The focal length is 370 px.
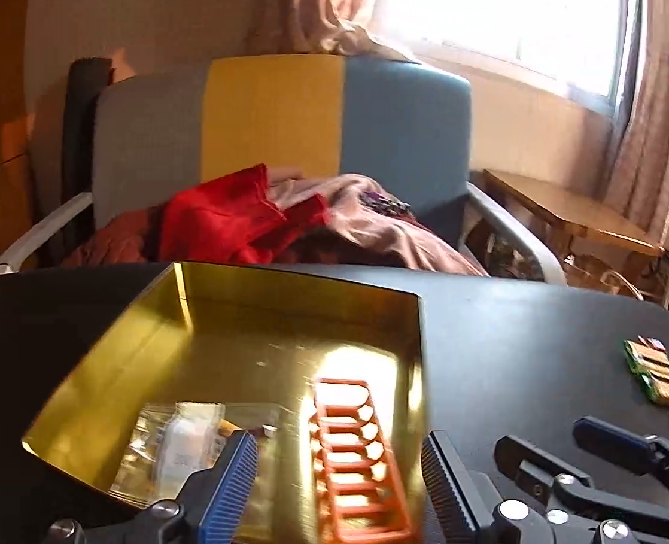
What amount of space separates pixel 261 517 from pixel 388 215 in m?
0.668

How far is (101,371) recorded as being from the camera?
10.55 inches

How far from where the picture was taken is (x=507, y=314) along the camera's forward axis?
0.451m

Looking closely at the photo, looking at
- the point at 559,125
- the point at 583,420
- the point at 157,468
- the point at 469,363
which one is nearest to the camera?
the point at 583,420

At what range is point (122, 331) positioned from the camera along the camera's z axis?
30.1 cm

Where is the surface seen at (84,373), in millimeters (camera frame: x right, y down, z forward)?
(-208, 74, 245)

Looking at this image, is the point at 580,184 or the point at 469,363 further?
the point at 580,184

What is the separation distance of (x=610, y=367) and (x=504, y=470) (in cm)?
36.9

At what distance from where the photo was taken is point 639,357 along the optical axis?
14.30 inches

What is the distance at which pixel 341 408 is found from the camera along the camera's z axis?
0.880ft

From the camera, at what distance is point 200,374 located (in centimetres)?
31.7

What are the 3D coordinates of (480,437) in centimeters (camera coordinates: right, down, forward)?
(12.7, 13.8, 27.5)

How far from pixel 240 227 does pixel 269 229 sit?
6.0cm

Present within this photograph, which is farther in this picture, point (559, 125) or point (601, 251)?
point (601, 251)

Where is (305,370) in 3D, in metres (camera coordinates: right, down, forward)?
(-0.027, 0.091, 0.332)

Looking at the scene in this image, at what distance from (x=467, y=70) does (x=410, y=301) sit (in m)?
1.181

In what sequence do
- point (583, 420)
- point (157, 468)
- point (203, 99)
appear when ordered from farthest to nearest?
point (203, 99)
point (157, 468)
point (583, 420)

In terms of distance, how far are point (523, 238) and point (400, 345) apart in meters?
0.525

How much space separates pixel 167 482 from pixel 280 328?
0.211m

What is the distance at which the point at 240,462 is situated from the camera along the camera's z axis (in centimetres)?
9.8

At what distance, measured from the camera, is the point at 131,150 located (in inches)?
36.49

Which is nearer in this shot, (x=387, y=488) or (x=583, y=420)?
(x=583, y=420)

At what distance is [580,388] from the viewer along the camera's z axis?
33.4cm
